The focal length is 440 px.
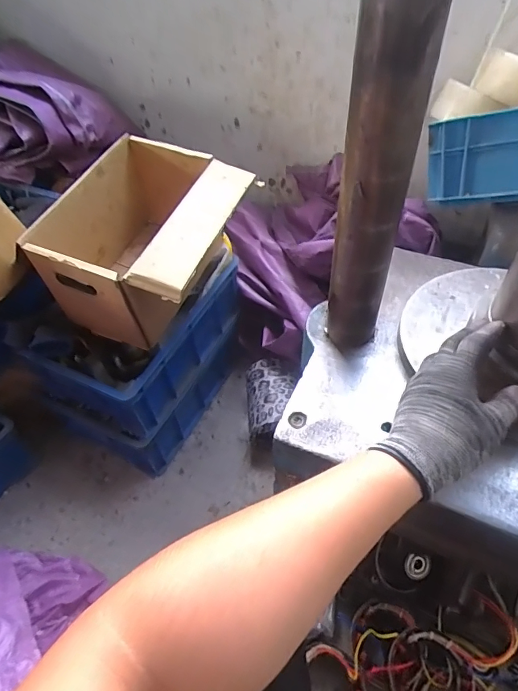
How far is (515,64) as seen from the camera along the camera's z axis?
0.672 metres

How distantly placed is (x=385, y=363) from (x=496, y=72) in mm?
512

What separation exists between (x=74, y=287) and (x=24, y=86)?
473mm

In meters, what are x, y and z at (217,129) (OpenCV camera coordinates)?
(-0.104, -0.545, 1.110)

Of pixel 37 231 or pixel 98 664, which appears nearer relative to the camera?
pixel 98 664

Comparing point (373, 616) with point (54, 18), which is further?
point (54, 18)

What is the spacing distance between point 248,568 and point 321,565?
0.189 feet

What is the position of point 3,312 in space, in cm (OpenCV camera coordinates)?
(-44.1, -5.6, 75.8)

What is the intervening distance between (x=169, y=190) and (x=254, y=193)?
0.922ft

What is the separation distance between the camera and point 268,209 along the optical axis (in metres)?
1.158

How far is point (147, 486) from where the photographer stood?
919mm

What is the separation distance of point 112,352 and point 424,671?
771 mm

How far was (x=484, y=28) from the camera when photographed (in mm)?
746

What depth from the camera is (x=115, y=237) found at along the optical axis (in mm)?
877

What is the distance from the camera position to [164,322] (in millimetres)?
817

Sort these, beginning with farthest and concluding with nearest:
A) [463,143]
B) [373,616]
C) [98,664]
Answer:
1. [373,616]
2. [463,143]
3. [98,664]

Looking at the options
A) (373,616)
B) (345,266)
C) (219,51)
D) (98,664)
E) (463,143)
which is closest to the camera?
(98,664)

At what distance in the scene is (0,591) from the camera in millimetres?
732

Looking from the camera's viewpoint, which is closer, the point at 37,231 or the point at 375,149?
the point at 375,149

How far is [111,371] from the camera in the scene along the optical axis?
91.8 cm

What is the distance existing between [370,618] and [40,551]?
24.26 inches

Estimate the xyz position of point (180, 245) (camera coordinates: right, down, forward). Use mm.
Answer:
(-120, -152, 670)

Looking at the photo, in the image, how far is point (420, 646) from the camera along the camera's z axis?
27.23 inches
